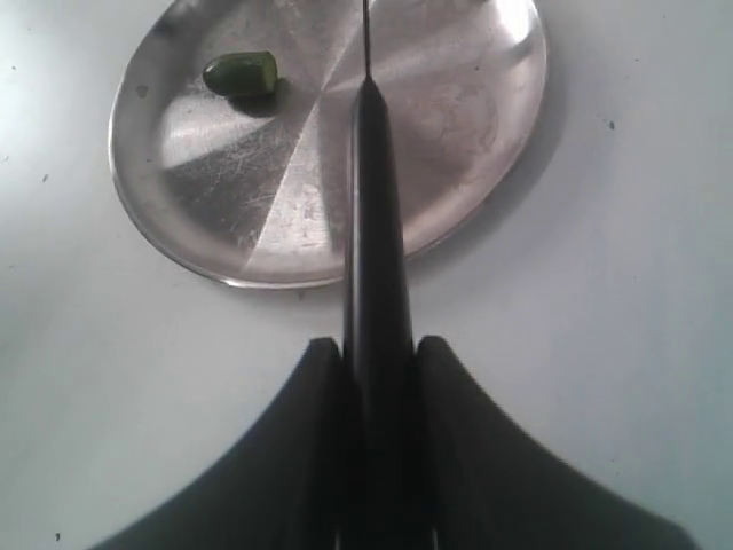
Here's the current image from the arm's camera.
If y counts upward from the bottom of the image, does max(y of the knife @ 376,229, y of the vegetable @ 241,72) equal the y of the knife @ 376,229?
no
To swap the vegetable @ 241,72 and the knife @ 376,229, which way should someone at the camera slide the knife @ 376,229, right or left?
left
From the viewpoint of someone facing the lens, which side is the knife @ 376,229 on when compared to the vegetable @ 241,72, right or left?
left
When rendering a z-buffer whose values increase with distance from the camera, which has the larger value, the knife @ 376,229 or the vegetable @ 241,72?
the vegetable
